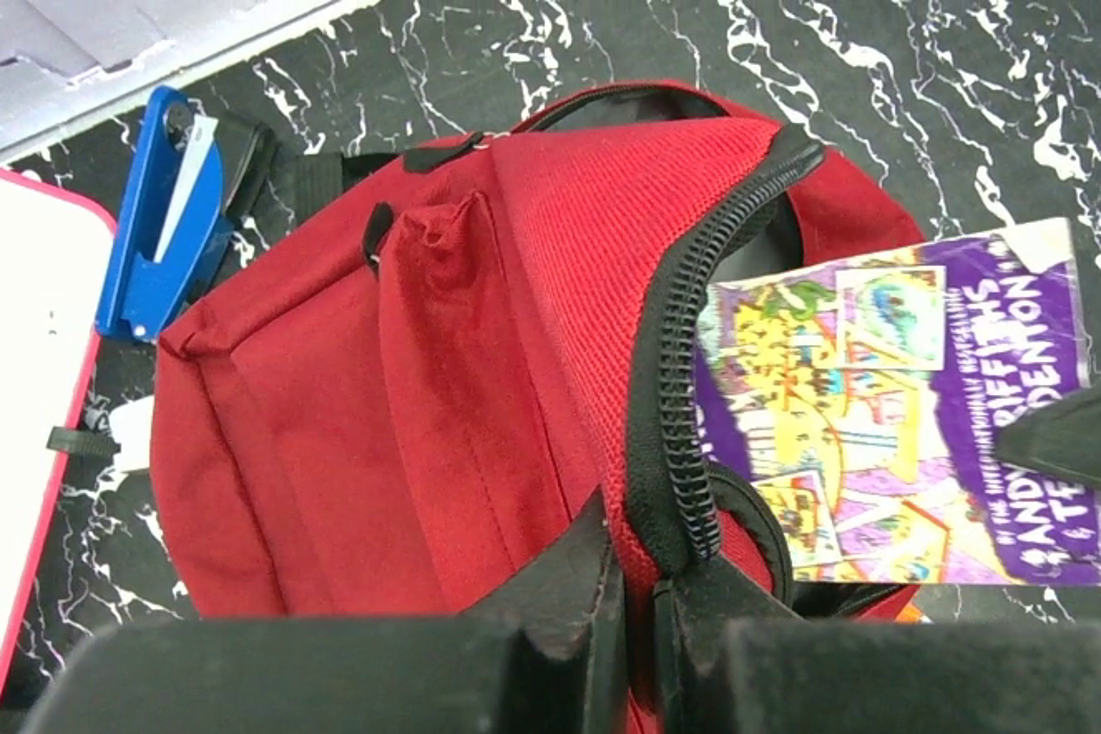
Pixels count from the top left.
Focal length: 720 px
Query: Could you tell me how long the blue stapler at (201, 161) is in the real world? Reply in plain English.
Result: The true length of the blue stapler at (201, 161), not its pixel size, is 136 millimetres.
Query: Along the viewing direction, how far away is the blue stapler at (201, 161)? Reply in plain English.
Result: The z-distance from the camera to the blue stapler at (201, 161) is 415 millimetres.
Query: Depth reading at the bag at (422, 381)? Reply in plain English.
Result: Measured from the camera, the bag at (422, 381) is 261 millimetres away.
